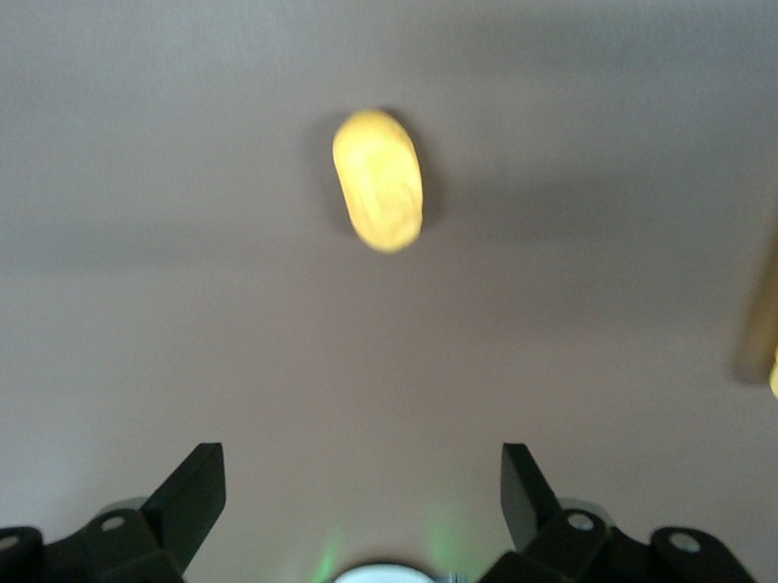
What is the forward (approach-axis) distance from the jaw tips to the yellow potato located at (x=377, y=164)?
The yellow potato located at (x=377, y=164): 13.9 centimetres.
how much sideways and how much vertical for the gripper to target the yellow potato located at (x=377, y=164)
Just 0.1 centimetres right and 13.2 centimetres up.
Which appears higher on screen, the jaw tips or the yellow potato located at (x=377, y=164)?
The yellow potato located at (x=377, y=164) is higher in the image.
